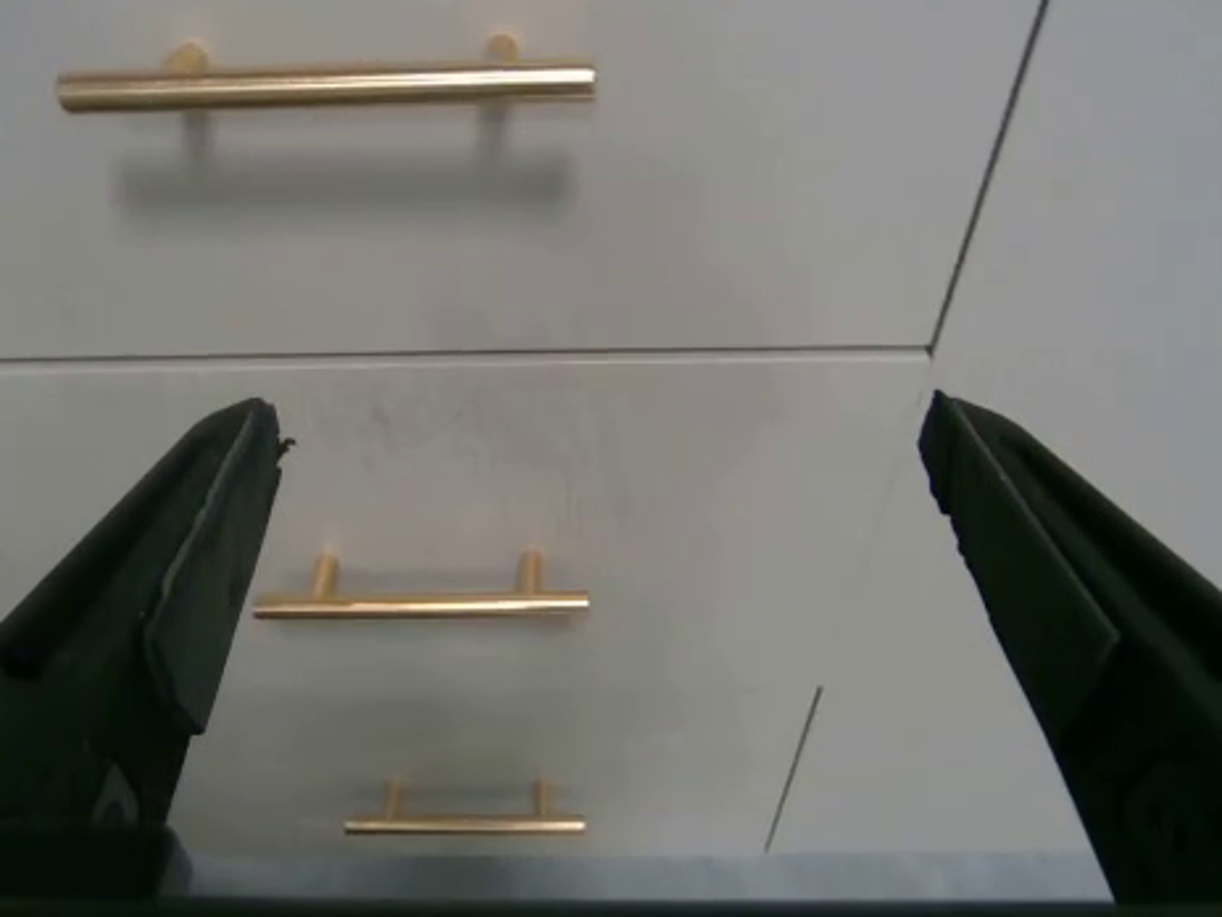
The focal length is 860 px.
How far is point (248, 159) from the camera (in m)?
0.289
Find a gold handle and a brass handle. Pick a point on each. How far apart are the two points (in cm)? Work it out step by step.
Gold handle: at (525, 602), depth: about 42.9 cm
Brass handle: at (190, 85), depth: about 24.3 cm
Gap across the image: about 20.3 cm
Depth gap = 42.9 - 24.3 = 18.6 cm
Straight-line distance = sqrt(gap across the image^2 + depth gap^2) = sqrt(20.3^2 + 18.6^2) = 27.5 cm
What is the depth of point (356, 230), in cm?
31.0
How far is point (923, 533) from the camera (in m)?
0.437
